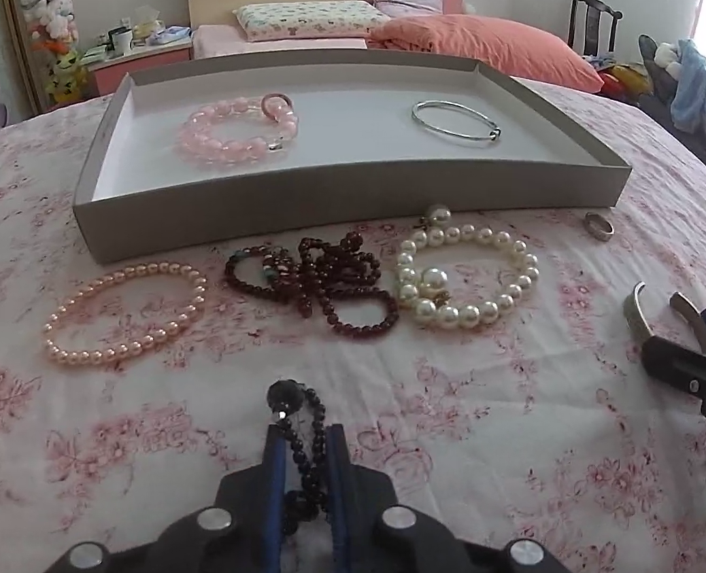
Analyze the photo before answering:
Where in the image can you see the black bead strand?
(305, 457)

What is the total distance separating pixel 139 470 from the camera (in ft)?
0.357

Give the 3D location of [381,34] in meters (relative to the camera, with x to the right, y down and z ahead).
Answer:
(0.125, -0.910, 1.307)

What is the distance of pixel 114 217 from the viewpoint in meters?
0.152

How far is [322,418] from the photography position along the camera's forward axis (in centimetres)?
12.8

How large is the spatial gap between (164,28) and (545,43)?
5.312 feet

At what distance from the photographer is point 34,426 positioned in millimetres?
111

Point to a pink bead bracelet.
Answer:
[237, 128]

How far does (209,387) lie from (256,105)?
0.733ft

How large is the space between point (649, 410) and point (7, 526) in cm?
25.4

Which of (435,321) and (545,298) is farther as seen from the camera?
(545,298)

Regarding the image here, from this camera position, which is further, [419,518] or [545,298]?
[545,298]

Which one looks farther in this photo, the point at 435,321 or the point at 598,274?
the point at 598,274

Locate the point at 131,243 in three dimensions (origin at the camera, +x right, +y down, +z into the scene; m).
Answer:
(-0.096, -0.021, 0.165)

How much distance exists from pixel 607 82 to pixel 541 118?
6.941ft

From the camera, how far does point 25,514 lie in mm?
89

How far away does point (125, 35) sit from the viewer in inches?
56.30

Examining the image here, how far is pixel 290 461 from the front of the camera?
0.116 metres

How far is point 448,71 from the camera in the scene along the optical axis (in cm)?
36.1
